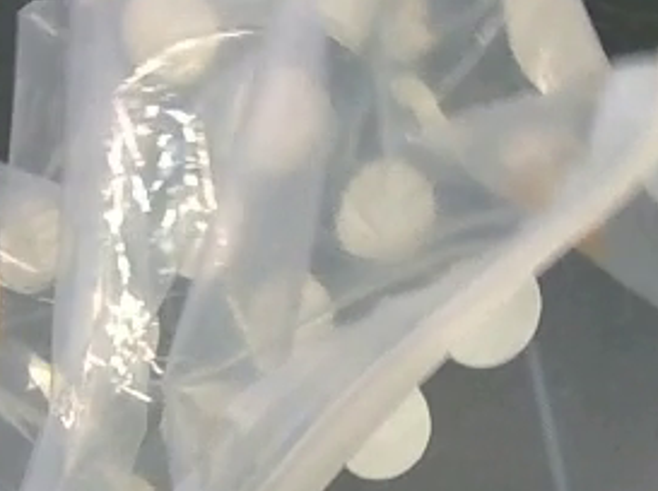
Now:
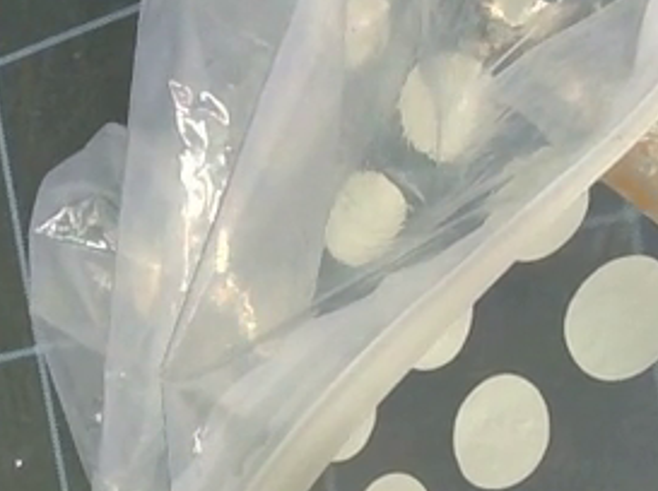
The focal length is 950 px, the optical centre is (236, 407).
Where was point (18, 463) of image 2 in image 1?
out of view
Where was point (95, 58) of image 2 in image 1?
out of view
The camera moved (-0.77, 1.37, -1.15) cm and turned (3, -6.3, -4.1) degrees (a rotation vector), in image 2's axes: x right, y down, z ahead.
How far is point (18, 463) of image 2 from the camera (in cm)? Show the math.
Match in image 1: out of view, so can't triangulate
Depth by eye ≈ 36.2 cm
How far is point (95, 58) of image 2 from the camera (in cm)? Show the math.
Match in image 1: out of view, so can't triangulate
Depth by eye ≈ 33.4 cm
